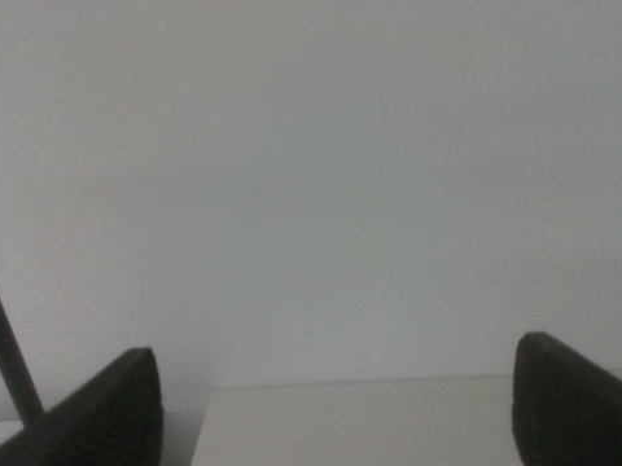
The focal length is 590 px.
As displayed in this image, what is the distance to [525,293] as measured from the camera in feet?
2.27

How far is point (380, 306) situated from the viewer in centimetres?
70.0

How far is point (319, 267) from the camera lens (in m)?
0.68

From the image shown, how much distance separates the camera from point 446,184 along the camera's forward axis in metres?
0.63

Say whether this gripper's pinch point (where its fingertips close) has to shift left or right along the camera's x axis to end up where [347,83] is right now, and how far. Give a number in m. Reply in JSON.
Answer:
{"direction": "right", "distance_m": 0.029}

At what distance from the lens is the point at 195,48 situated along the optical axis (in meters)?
0.57

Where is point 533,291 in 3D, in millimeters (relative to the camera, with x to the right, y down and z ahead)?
(264, 70, 690)

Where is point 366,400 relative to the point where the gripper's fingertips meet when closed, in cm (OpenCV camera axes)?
(6.1, 18.0, 61.0)

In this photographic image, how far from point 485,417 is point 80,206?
51.5 centimetres

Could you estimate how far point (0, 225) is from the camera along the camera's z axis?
666mm

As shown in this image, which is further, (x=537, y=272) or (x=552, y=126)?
(x=537, y=272)

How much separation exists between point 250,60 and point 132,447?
1.699 feet

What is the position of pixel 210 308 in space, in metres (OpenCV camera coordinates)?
(-0.121, 0.091, 0.711)

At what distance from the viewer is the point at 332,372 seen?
74.7cm

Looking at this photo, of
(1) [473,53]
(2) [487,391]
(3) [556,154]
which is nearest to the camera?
(1) [473,53]

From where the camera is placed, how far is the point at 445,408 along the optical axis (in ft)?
2.29

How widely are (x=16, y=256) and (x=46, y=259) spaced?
0.108ft

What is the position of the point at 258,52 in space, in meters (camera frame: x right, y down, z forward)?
(-0.051, -0.175, 0.572)

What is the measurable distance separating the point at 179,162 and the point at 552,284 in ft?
1.47

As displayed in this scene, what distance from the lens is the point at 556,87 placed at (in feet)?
1.89

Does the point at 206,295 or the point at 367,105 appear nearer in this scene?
the point at 367,105

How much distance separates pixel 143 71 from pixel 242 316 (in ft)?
0.99

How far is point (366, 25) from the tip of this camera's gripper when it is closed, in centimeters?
49.5

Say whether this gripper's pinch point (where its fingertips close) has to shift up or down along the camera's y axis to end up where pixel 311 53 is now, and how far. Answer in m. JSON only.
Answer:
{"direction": "up", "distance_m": 0.203}

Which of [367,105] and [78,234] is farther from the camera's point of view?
[78,234]

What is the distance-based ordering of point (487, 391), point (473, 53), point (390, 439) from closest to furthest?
point (473, 53) < point (390, 439) < point (487, 391)

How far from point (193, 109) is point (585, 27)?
38.7cm
